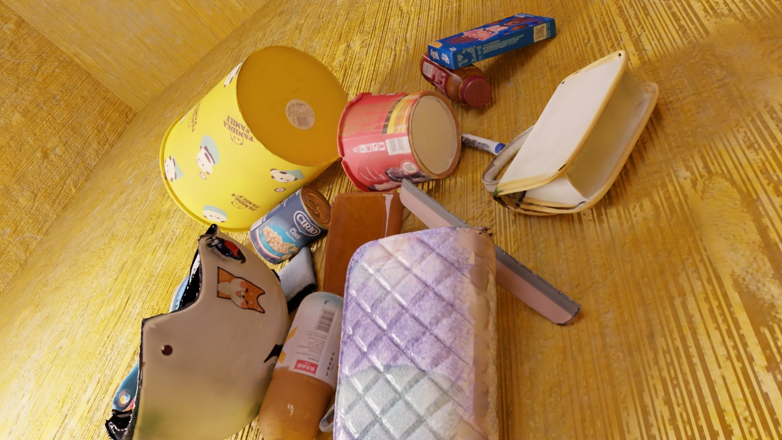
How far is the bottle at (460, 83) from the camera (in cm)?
81.4
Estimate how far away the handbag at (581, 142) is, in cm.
58.4
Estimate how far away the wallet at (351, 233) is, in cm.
66.0
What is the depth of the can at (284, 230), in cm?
83.6
